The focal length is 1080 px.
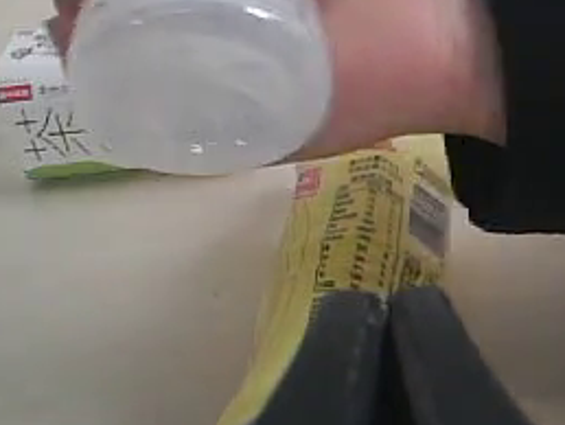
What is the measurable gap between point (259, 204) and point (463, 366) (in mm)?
383

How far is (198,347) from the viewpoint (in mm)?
416

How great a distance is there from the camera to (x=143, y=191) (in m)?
0.502

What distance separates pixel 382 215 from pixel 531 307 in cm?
8.0

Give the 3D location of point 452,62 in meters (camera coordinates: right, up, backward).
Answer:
(0.041, 0.036, -0.255)

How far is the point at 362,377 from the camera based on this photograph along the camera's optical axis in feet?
0.321

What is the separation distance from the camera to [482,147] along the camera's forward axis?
0.916 feet

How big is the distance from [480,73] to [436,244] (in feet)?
0.383

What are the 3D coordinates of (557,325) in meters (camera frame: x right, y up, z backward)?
(0.099, -0.040, -0.390)

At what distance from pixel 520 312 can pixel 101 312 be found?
16.3 cm

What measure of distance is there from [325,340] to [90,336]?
0.336m

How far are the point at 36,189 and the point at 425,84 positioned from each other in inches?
11.95

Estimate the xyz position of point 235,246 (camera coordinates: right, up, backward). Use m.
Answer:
(-0.019, -0.014, -0.459)

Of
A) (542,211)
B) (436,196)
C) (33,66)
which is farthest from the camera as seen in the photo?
(33,66)

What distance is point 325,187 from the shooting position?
0.379 meters

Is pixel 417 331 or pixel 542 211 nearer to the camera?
pixel 417 331

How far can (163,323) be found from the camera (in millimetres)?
429

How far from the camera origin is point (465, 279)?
418mm

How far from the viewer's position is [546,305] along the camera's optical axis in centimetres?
39.8

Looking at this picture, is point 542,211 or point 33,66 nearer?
point 542,211

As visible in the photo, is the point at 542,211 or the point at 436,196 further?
the point at 436,196

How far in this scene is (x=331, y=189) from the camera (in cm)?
37.5

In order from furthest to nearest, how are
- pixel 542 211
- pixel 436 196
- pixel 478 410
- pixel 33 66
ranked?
pixel 33 66
pixel 436 196
pixel 542 211
pixel 478 410
